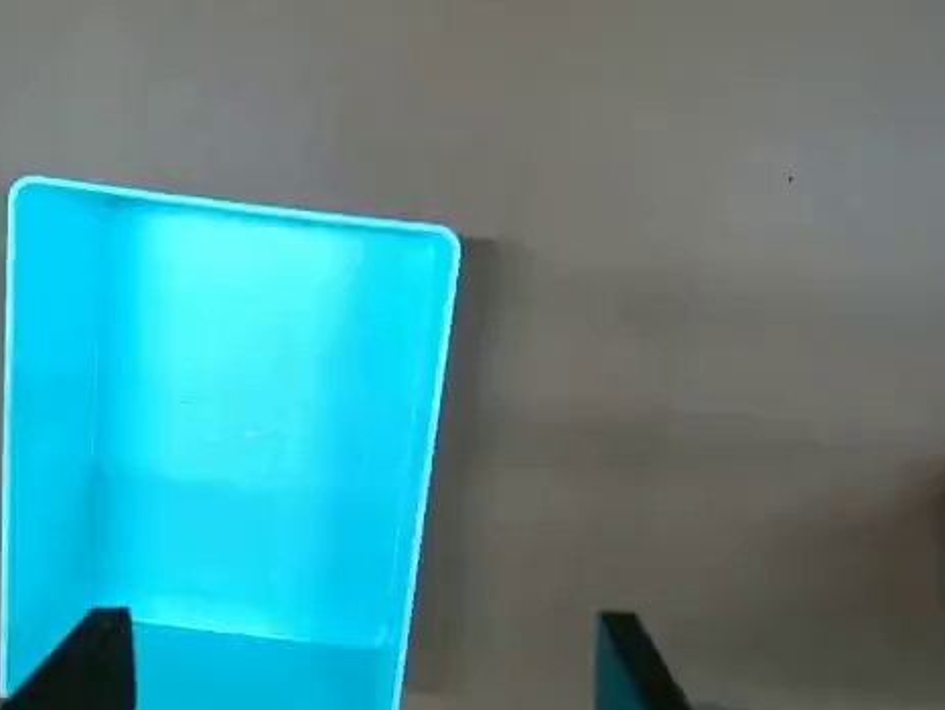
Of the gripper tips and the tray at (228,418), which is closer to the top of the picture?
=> the tray at (228,418)
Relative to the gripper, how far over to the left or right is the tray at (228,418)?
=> 0.123 meters left
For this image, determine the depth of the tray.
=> 0.539 meters
